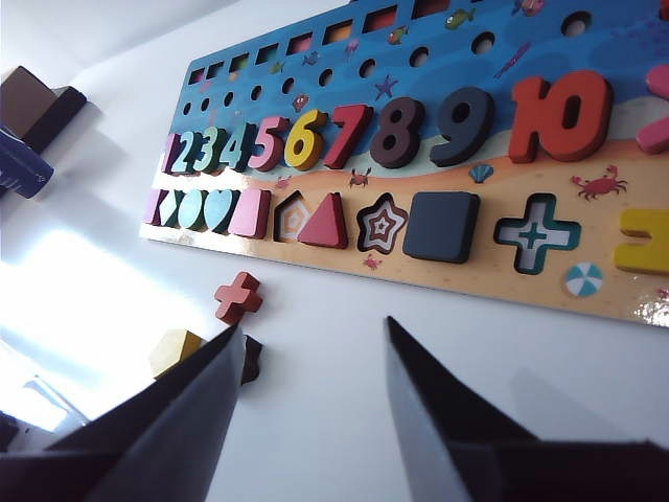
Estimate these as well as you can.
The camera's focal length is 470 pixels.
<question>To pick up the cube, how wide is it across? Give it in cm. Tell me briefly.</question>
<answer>Close to 3.2 cm.</answer>
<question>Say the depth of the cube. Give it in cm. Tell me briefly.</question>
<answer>I'd say 22.1 cm.</answer>
